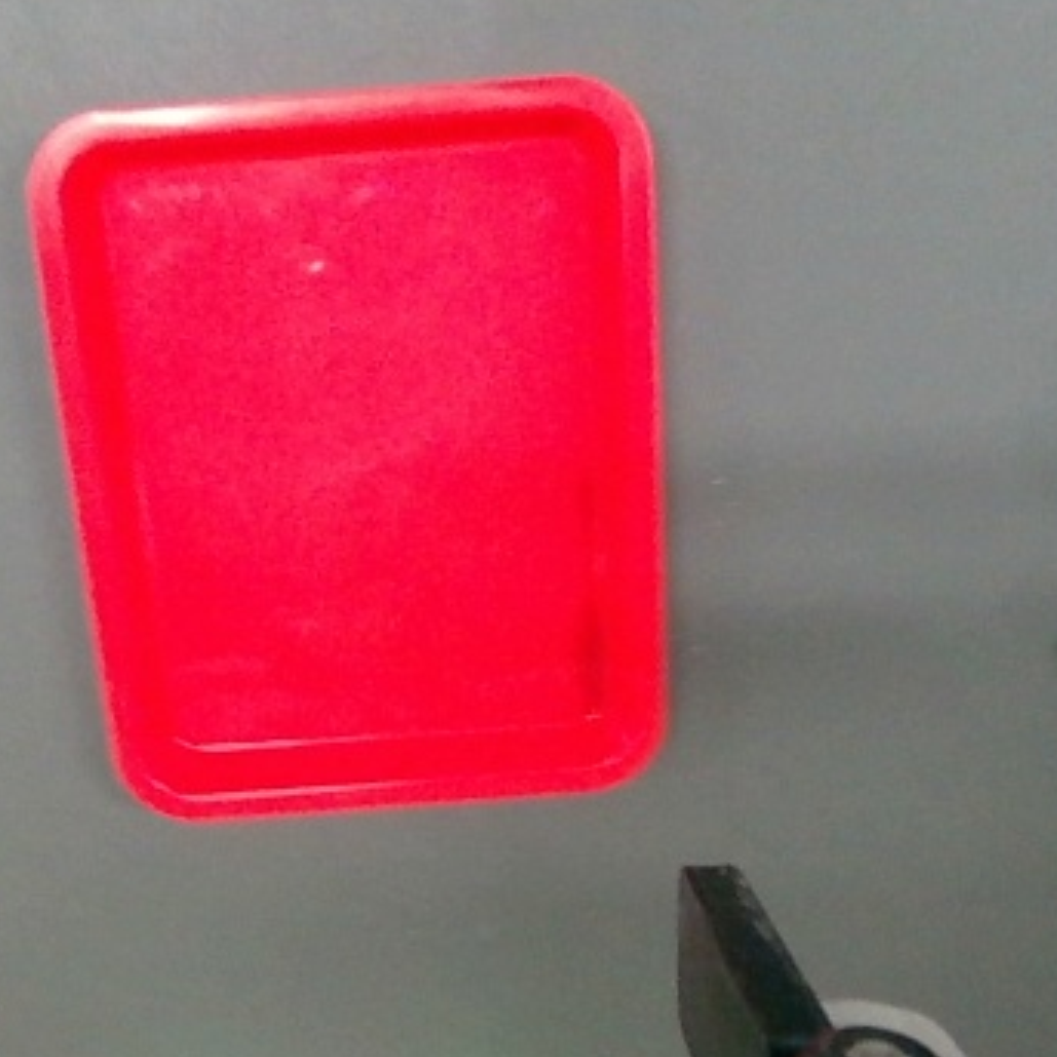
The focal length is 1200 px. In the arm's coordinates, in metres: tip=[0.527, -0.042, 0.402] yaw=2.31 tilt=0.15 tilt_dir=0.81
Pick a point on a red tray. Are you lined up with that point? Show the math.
Red tray: at (337, 451)
Where the gripper would land: (378, 422)
Gap right in the image ≈ -0.020 m
Gap up in the image ≈ -0.013 m
Image right, in the arm's axes = (cos(yaw), sin(yaw)) = (cos(2.31), sin(2.31)) = (-0.674, 0.739)
Image up, in the arm's axes = (-sin(yaw), cos(yaw)) = (-0.739, -0.674)
Move = gap right × image right + gap up × image up = -0.020 × (-0.674, 0.739) + (-0.013) × (-0.739, -0.674) = (0.023, -0.006) m
Target = tip + move = (0.527, -0.042) + (0.023, -0.006) = (0.550, -0.048) m
Distance to move = √(0.023² + (-0.006)²) = 0.024 m
Lined up (within 0.02 m)? 0.024 ≥ 0.02, so no
